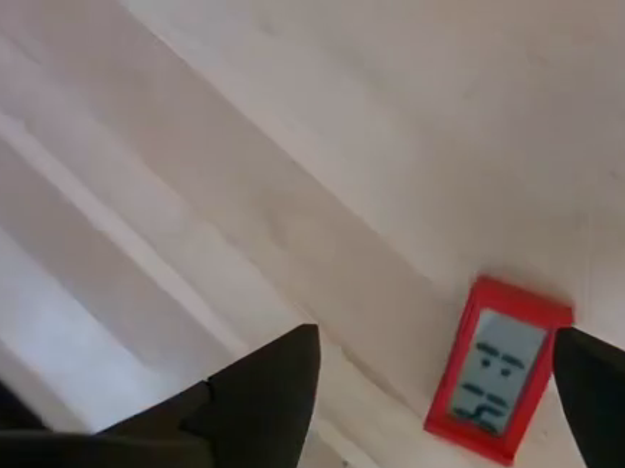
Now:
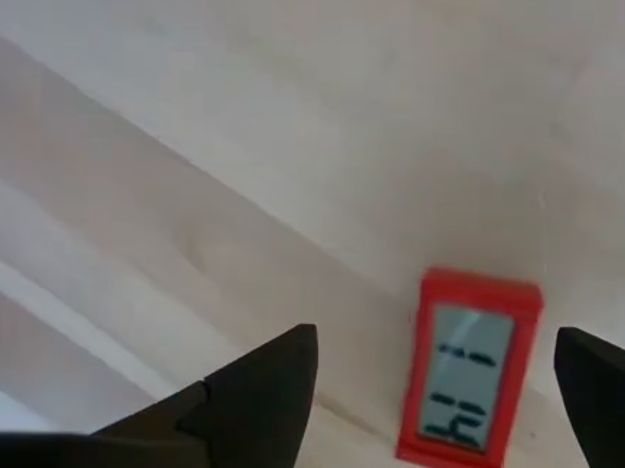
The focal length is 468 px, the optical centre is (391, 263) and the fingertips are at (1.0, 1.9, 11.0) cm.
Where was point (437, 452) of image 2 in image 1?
[460, 432]
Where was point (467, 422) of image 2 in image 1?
[491, 411]
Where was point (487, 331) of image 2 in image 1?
[521, 337]
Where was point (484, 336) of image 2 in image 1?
[518, 341]
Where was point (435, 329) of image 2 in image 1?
[476, 328]
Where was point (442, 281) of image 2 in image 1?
[489, 288]
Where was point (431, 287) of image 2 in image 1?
[478, 292]
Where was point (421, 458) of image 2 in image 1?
[445, 434]
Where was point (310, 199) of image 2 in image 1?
[384, 200]
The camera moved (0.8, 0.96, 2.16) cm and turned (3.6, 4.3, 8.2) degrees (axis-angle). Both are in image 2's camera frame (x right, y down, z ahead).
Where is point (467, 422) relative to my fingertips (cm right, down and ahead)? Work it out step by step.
Same point in image 1: (491, 411)
Lens distortion: small
Without the rotation = (491, 411) rotated by (-3.6, -4.3, -8.2) degrees = (479, 428)
Disparity in x = 479 - 467 = 12 px
Pixels from centre = 479 - 391 = 88 px
Depth = (focal length · move right - pixels from centre · move ahead) / disparity = (468 · 0.8 - 88 · 2.16) / 12 = (374.4 - 190.08) / 12 = 184.32 / 12 = 15.4 cm
Right of the camera = (x - centre x) · depth / focal length = (467 - 391) · 15.4 / 468 = 2.5 cm
Down from the camera = (y - centre y) · depth / focal length = (422 - 263) · 15.4 / 468 = 5.2 cm
Offset = (right, down, depth) - fingertips = (2.5, 5.2, 15.4) - (1.0, 1.9, 11.0) = (1.5, 3.3, 4.4) cm
Is that point where the fingertips would close? no
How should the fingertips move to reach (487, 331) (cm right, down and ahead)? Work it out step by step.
Same point in image 1: (521, 337)
Lens distortion: small
Without the rotation = (521, 337) rotated by (-3.6, -4.3, -8.2) degrees = (496, 349)
Disparity in y = 349 - 331 = 18 px
Pixels from centre = 349 - 263 = 86 px
Depth = (focal length · move down - pixels from centre · move ahead) / disparity = (468 · 0.96 - 86 · 2.16) / 18 = (449.28 - 185.76) / 18 = 263.52 / 18 = 14.6 cm
Right of the camera = (x - centre x) · depth / focal length = (487 - 391) · 14.6 / 468 = 3.0 cm
Down from the camera = (y - centre y) · depth / focal length = (331 - 263) · 14.6 / 468 = 2.1 cm
Offset = (right, down, depth) - fingertips = (3.0, 2.1, 14.6) - (1.0, 1.9, 11.0) = (2.0, 0.2, 3.6) cm
Is that point where the fingertips would close? no
